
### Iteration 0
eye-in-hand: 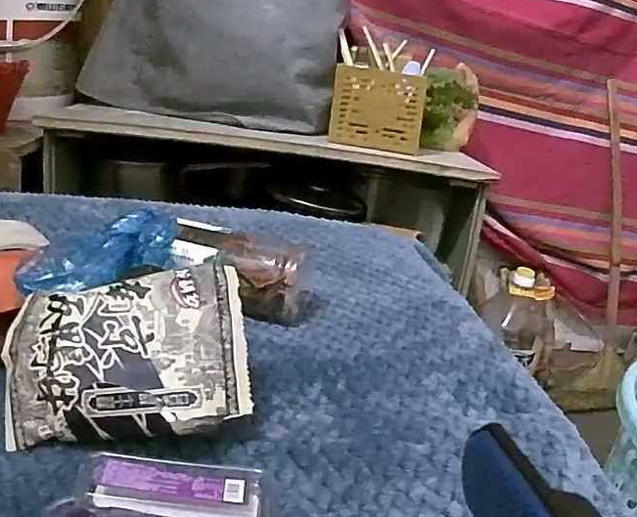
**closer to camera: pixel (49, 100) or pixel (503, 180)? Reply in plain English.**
Between pixel (49, 100) and pixel (503, 180), the one more in the foreground is pixel (49, 100).


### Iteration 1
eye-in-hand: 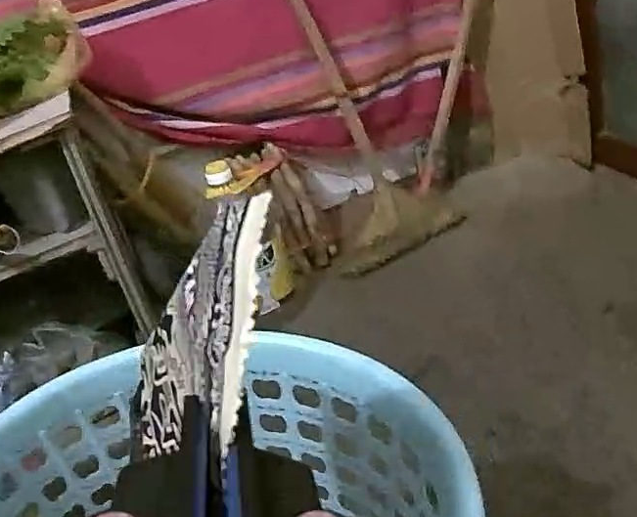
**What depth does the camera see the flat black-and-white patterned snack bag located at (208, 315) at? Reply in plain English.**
In this image, the depth of the flat black-and-white patterned snack bag located at (208, 315) is roughly 12.4 cm.

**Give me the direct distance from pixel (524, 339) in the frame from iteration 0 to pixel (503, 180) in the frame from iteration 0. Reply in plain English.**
The distance separating pixel (524, 339) in the frame from iteration 0 and pixel (503, 180) in the frame from iteration 0 is roughly 39.4 cm.

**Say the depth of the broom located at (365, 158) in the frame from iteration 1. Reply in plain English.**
The camera's distance to the broom located at (365, 158) in the frame from iteration 1 comes out to 133.0 cm.


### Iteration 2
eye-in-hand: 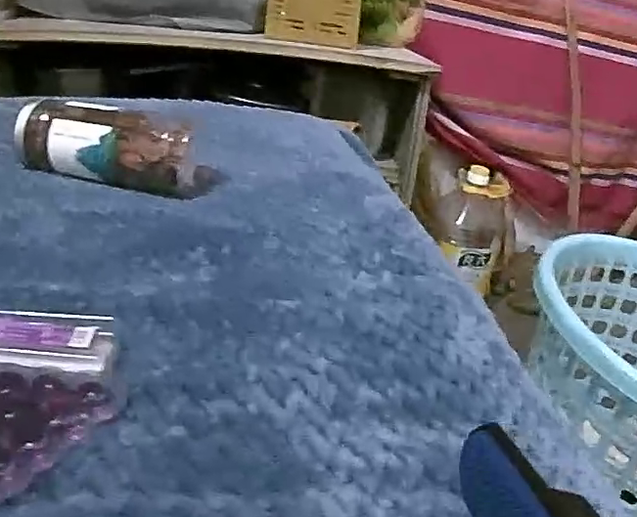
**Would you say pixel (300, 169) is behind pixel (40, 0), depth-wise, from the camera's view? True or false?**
False.

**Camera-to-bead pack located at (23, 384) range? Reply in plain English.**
The camera sees the bead pack located at (23, 384) at a depth of 21.1 cm.

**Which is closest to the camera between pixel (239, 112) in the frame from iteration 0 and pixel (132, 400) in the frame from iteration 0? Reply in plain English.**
Pixel (239, 112) in the frame from iteration 0 and pixel (132, 400) in the frame from iteration 0 differ in depth, and the closer of them is pixel (132, 400) in the frame from iteration 0.

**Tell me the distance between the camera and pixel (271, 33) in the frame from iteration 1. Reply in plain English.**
The camera is separated from pixel (271, 33) in the frame from iteration 1 by 124.6 cm.

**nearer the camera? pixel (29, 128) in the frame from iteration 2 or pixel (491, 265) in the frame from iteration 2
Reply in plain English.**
Of the two, pixel (29, 128) in the frame from iteration 2 and pixel (491, 265) in the frame from iteration 2, the one nearest the camera is pixel (29, 128) in the frame from iteration 2.

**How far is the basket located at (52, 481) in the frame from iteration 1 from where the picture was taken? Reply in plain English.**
In camera coordinates, the basket located at (52, 481) in the frame from iteration 1 has a depth of 29.2 cm.

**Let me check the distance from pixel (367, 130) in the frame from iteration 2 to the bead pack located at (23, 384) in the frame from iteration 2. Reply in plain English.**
A straight line from pixel (367, 130) in the frame from iteration 2 to the bead pack located at (23, 384) in the frame from iteration 2 would be 88.5 cm long.

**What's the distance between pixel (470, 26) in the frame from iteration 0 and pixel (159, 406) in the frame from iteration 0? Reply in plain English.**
The straight-line distance between pixel (470, 26) in the frame from iteration 0 and pixel (159, 406) in the frame from iteration 0 is 125.3 cm.

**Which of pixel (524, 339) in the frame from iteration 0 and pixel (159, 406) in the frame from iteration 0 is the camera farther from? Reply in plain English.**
Looking at pixel (524, 339) in the frame from iteration 0 and pixel (159, 406) in the frame from iteration 0, the one further back is pixel (524, 339) in the frame from iteration 0.

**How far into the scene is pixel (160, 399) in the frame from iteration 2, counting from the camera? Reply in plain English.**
The distance between the lens and pixel (160, 399) in the frame from iteration 2 is 22.6 cm.

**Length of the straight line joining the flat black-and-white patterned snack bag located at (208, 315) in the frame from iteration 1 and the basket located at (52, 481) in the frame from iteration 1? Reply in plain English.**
The segment joining the flat black-and-white patterned snack bag located at (208, 315) in the frame from iteration 1 and the basket located at (52, 481) in the frame from iteration 1 has a length of 23.5 cm.

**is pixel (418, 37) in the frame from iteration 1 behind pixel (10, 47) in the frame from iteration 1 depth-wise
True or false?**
True.

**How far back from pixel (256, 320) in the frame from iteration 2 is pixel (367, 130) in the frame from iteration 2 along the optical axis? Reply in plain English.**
Depth-wise, pixel (367, 130) in the frame from iteration 2 exceeds pixel (256, 320) in the frame from iteration 2 by 74.2 cm.

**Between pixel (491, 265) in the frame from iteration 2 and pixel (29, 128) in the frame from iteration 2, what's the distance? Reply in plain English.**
The real-world distance between pixel (491, 265) in the frame from iteration 2 and pixel (29, 128) in the frame from iteration 2 is approximately 107.2 cm.

